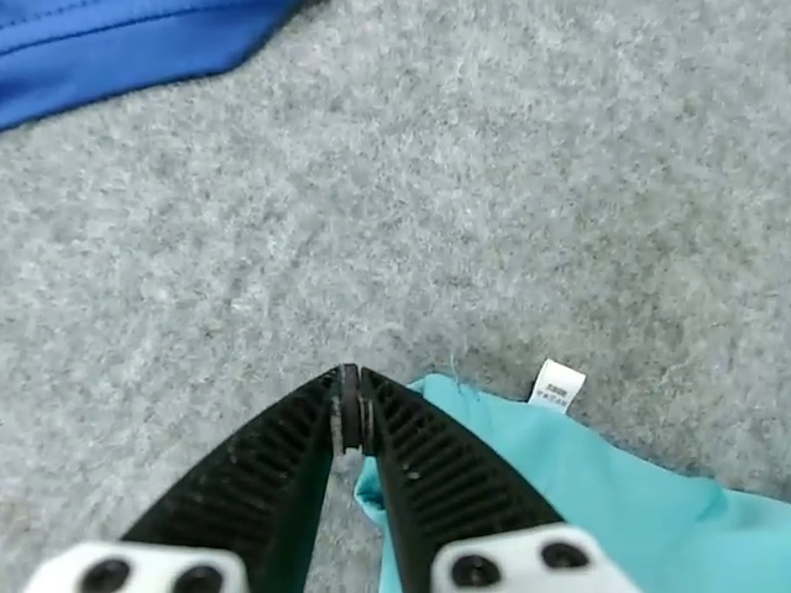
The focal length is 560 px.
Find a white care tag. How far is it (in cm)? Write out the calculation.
Location: (556, 387)
Opposite edges: (535, 379), (574, 396)
Size in pixels = sqrt((574 - 535)**2 + (396 - 379)**2) = 43 px
Physical size ~ 1.3 cm
Distance from the camera = focal length * physical size / size in pixels = 560 * 1.3 / 43 = 16.9 cm
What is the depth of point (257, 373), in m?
0.160
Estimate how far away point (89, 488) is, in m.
0.154
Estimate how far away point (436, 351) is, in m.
0.166
